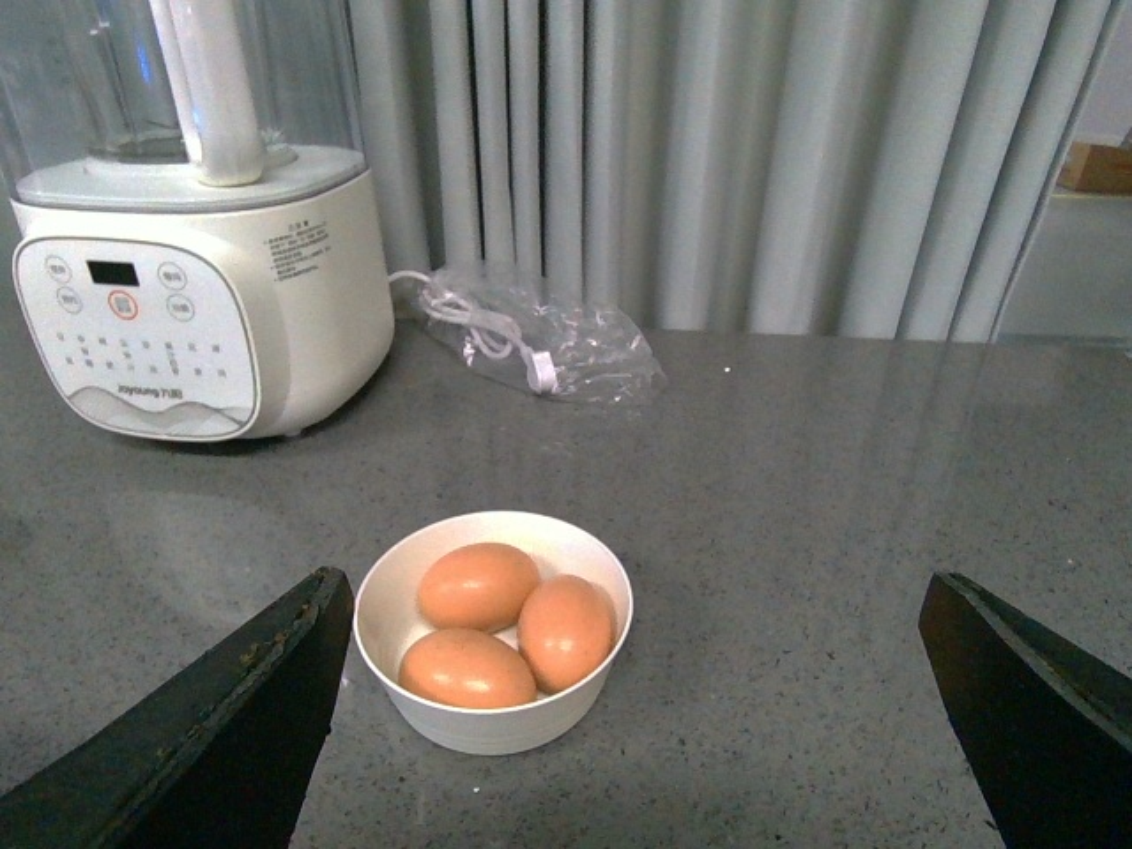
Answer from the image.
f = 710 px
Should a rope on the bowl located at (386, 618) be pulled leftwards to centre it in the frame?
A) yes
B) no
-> B
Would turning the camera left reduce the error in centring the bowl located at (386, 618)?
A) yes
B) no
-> A
